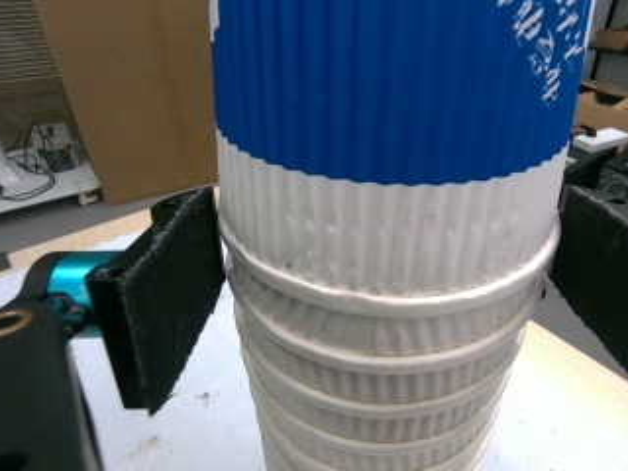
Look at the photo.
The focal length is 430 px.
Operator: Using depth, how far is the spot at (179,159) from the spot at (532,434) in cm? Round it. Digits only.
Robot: 186
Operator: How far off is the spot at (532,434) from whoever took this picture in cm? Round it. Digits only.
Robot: 33
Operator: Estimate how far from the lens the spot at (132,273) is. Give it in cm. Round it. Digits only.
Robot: 7
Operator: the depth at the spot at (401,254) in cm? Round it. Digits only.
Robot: 7
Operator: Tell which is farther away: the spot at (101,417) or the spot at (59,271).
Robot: spot at (101,417)
